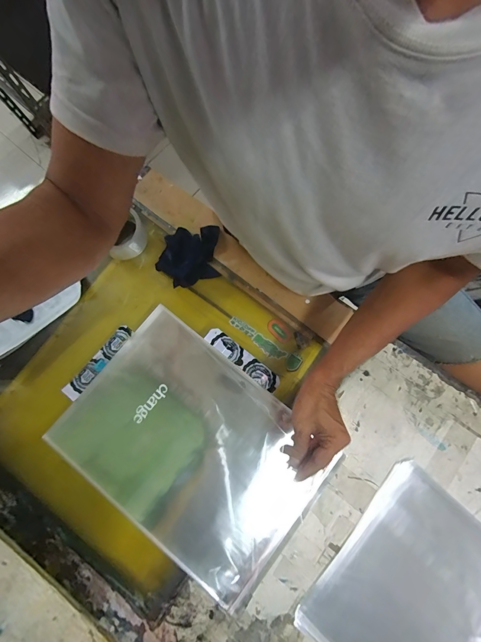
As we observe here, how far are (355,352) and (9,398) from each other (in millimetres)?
624

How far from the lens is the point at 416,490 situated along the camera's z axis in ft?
1.613

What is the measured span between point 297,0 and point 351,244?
16.9 centimetres

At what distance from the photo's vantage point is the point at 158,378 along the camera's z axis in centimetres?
53.1

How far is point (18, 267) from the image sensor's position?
0.225 metres

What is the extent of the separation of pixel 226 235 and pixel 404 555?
0.625 meters

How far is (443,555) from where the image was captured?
0.480 metres

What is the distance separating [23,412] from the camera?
1.839ft

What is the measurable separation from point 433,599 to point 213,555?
0.356 meters

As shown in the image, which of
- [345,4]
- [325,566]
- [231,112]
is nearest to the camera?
[345,4]

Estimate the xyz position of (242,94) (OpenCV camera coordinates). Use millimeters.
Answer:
(1, -151, 196)

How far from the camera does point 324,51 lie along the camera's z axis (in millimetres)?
154

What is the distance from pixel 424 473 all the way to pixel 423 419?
88mm

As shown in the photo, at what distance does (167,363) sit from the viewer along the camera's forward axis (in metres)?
0.536

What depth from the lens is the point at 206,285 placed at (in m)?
0.606

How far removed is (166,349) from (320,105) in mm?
447

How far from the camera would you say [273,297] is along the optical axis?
561mm

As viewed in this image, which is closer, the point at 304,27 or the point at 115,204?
the point at 304,27

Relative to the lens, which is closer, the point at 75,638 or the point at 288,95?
the point at 75,638

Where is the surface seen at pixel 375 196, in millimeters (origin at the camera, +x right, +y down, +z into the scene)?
(95, -88, 207)

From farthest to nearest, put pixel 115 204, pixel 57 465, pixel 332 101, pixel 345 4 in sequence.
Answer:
1. pixel 57 465
2. pixel 115 204
3. pixel 332 101
4. pixel 345 4

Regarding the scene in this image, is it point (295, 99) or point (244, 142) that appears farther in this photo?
point (244, 142)

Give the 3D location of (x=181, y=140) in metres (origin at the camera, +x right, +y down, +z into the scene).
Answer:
(-0.055, -0.166, 0.270)
